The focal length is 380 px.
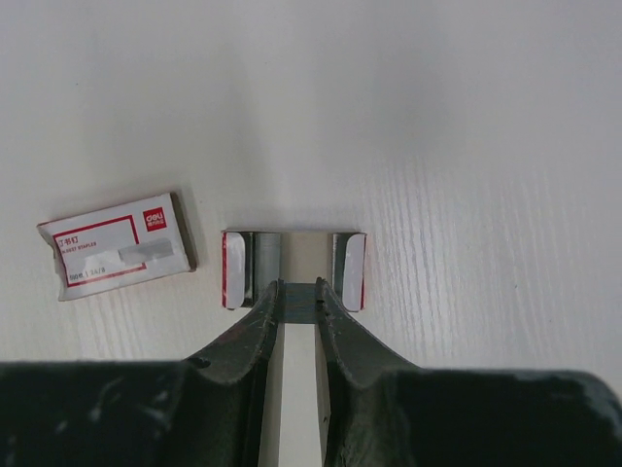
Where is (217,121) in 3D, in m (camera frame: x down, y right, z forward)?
(-0.057, -0.046, 0.186)

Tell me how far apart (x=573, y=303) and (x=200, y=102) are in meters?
0.215

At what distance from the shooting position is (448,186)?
18.9 centimetres

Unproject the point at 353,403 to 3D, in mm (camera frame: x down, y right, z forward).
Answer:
(20, 5, 45)

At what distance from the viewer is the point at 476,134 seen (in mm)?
187

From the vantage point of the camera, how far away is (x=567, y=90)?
0.185 metres

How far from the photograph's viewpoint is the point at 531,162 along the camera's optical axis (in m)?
0.188

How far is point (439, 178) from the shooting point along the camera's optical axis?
0.620 ft

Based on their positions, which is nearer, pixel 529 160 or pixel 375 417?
pixel 375 417

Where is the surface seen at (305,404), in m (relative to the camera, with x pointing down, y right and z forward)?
(0.088, -0.003, 0.200)

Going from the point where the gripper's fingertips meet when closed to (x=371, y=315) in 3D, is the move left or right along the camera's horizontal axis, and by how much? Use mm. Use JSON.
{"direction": "right", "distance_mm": 35}

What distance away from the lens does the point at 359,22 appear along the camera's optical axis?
0.597ft

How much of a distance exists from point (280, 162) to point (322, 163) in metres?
0.021

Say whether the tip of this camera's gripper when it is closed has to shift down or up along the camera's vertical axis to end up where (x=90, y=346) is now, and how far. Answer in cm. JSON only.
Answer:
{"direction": "down", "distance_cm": 3.7}

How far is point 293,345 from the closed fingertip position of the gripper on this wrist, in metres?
0.060

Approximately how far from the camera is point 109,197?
18.9cm

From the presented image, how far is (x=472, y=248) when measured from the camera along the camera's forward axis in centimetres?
19.2

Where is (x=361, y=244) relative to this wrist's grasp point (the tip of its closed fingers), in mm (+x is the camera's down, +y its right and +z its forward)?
(-16, 28, 33)

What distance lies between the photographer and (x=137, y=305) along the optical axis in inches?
7.67

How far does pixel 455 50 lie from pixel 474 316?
133 millimetres

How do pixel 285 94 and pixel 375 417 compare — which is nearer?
pixel 375 417

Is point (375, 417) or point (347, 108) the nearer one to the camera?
point (375, 417)

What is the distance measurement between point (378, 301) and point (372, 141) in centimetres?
8.0

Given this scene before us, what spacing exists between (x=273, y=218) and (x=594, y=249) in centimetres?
16.4

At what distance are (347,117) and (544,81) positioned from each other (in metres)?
0.099
